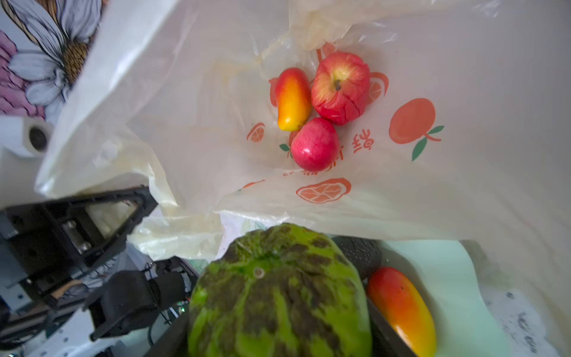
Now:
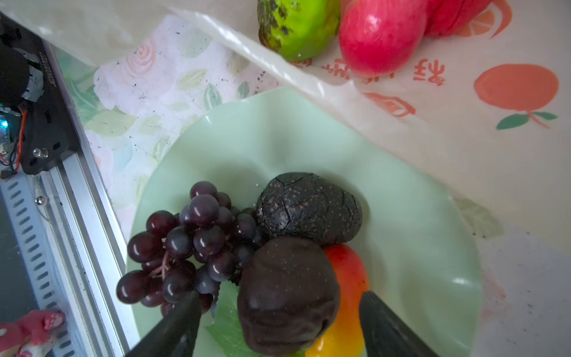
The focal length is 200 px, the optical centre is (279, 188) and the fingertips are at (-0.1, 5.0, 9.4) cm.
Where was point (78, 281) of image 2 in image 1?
out of view
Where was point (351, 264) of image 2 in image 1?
[396, 282]
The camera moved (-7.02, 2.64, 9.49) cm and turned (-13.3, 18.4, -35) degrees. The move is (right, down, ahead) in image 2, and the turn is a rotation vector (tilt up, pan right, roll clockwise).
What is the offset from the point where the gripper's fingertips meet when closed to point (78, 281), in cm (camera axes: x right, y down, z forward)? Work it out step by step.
In image 1: out of view, so can't triangulate
Depth ~ 22.3 cm
Right of the camera ~ -22.6 cm
Down from the camera ~ 9.6 cm
From the fingertips = (right, down, depth) - fingertips = (-22.6, 9.6, 22.3) - (-0.1, 5.0, 9.4) = (-22.5, 4.6, 12.9) cm
Is that point where the fingertips would close? no
